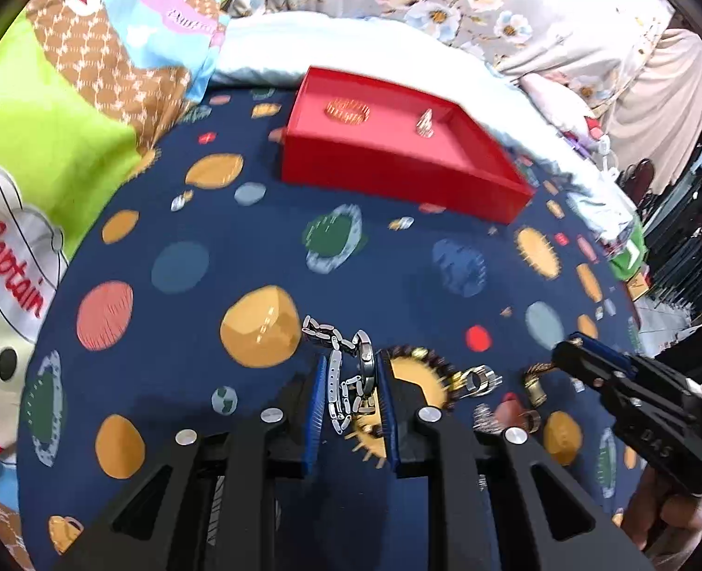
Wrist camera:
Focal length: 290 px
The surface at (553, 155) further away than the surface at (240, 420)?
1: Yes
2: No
1: Yes
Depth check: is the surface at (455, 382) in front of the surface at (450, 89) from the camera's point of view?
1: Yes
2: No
1: Yes
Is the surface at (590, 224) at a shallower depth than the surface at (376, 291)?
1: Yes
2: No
2: No
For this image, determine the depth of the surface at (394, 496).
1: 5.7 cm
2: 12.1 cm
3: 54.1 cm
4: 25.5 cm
2: 12.1 cm
